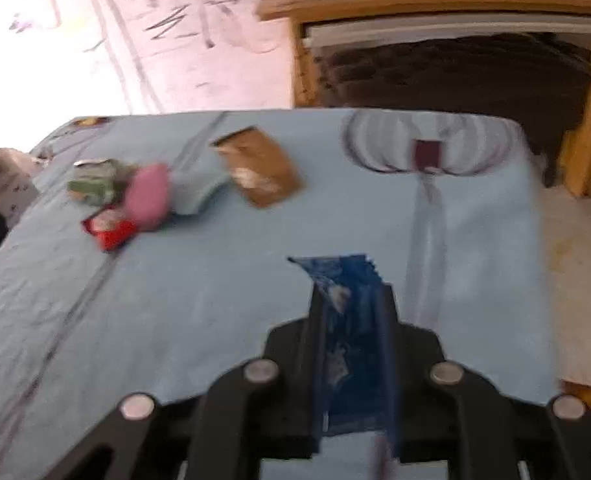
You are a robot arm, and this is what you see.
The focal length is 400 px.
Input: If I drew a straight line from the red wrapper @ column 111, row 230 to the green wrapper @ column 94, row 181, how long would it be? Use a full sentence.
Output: The estimated distance from the green wrapper @ column 94, row 181 to the red wrapper @ column 111, row 230 is 7.7 cm.
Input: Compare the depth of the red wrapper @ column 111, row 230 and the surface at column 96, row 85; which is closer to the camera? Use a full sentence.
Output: From the camera's viewpoint, the closer of the red wrapper @ column 111, row 230 and the surface at column 96, row 85 is the red wrapper @ column 111, row 230.
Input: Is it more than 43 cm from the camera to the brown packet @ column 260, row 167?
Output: no
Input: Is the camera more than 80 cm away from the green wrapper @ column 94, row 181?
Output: no
